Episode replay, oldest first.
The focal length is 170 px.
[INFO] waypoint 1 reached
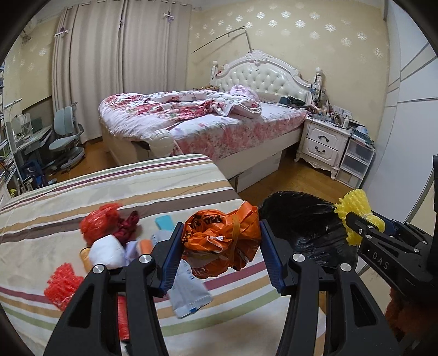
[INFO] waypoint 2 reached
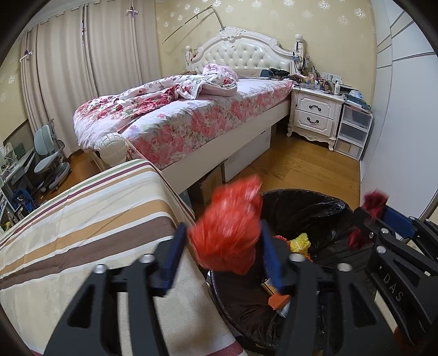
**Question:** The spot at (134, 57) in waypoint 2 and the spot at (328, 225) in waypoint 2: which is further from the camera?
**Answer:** The spot at (134, 57) in waypoint 2

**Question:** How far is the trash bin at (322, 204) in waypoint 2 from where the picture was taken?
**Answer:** 0.9 feet

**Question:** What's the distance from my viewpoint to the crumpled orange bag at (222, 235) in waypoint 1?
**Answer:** 0.3 feet

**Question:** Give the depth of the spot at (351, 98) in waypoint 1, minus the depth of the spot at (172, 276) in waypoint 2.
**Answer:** 4.2 feet

